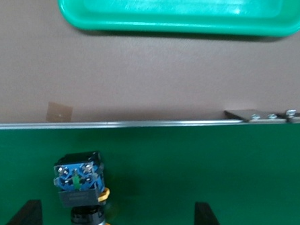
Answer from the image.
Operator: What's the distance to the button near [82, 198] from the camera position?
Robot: 20.6 centimeters.
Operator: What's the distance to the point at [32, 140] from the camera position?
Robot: 23.3 centimeters.
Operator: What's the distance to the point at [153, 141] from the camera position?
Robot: 23.3 centimeters.
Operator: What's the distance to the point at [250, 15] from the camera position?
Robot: 28.0 centimeters.
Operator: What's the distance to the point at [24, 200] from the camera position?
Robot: 24.1 centimeters.
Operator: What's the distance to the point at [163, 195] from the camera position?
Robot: 23.9 centimeters.
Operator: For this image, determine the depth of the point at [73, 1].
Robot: 26.6 centimeters.
